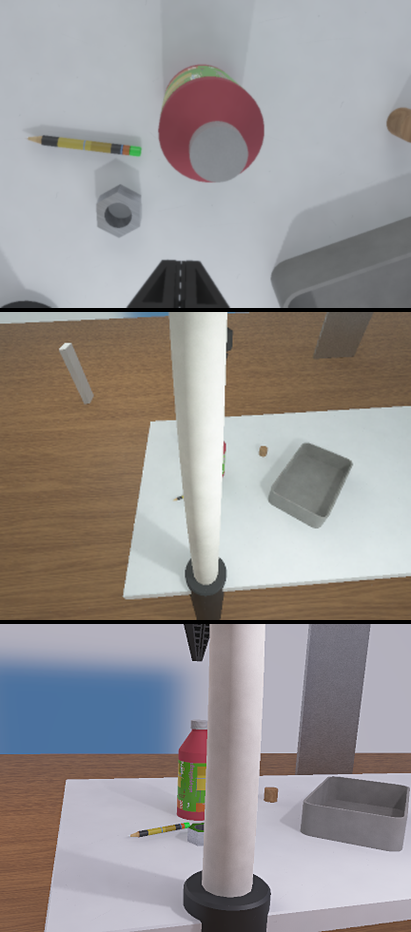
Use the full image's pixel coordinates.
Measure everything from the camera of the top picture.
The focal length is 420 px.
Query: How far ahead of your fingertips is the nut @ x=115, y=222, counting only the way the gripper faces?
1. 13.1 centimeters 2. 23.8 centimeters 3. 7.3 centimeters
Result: 2.
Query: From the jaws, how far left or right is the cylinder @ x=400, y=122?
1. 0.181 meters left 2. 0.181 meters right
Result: 2.
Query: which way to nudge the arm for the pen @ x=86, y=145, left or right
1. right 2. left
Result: 2.
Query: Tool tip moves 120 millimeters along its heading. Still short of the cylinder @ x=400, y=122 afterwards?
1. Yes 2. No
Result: 1.
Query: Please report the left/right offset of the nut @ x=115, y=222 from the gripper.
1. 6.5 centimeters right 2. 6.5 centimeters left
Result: 2.
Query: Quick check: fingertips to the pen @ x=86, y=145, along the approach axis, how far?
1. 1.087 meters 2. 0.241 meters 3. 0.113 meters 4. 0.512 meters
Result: 2.
